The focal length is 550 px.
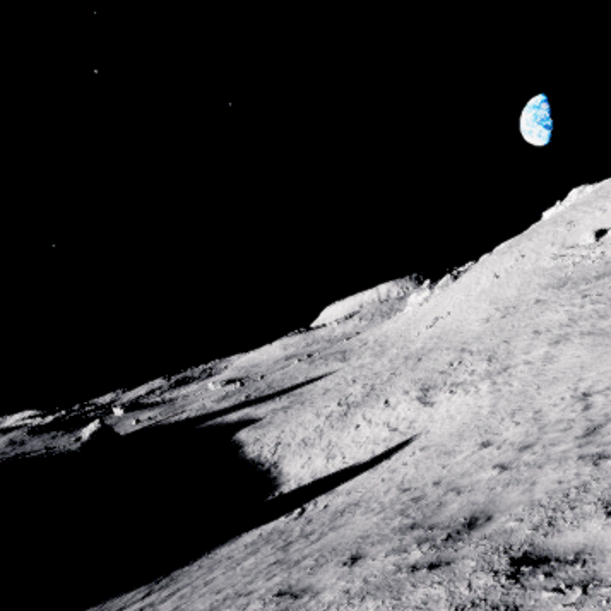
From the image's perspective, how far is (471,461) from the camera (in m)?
13.3

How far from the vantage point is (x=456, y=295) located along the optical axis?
2886 inches

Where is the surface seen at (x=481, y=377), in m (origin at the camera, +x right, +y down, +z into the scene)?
(10.64, 4.34, 31.39)

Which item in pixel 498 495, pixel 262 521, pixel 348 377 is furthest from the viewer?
pixel 348 377

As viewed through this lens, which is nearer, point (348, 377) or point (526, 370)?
point (526, 370)

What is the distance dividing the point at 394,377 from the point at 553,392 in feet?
93.2

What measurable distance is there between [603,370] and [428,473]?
6.86 meters

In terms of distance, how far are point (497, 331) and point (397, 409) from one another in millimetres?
12270

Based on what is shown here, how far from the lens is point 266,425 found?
5407 centimetres

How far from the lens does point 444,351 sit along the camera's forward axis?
45.9 metres

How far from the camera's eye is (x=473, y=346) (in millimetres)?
41373

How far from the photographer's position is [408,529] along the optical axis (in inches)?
328

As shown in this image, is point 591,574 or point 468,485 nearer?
point 591,574

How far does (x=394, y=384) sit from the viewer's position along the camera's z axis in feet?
143

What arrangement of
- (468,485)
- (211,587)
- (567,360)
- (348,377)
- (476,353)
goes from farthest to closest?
(348,377)
(476,353)
(567,360)
(211,587)
(468,485)

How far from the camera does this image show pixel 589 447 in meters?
8.02

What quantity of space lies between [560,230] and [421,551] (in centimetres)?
6359

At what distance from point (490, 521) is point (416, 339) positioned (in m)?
60.0

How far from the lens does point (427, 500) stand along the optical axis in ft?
33.9

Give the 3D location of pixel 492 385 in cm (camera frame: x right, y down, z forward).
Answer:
(1002, 433, 2789)

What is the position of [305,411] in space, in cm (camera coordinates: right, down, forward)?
(42, 996, 5148)

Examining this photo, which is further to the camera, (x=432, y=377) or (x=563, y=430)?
(x=432, y=377)

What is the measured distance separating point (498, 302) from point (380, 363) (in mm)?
15008
